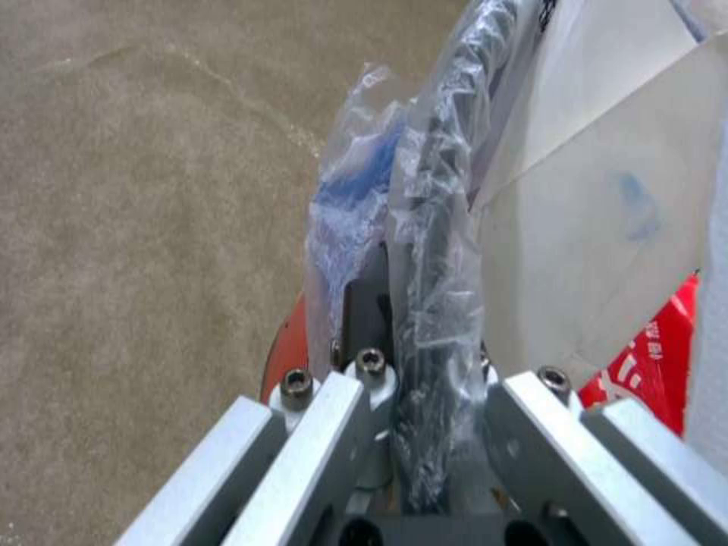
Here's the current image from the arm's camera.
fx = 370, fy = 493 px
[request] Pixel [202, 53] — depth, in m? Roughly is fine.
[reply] 0.77 meters
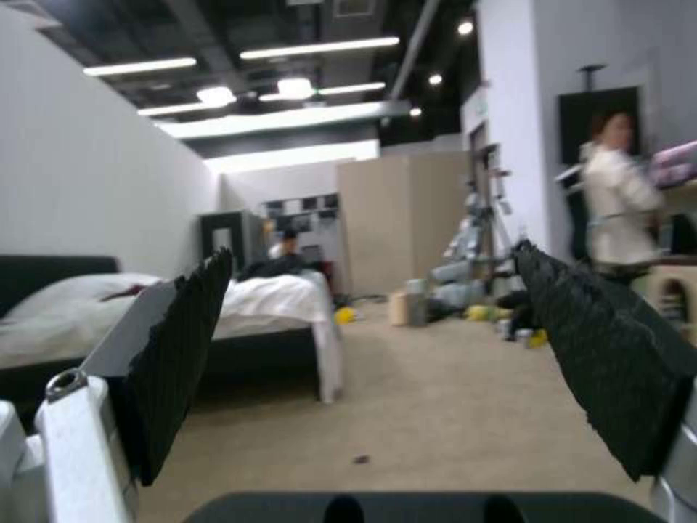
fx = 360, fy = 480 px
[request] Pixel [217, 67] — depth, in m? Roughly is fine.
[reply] 7.23 meters
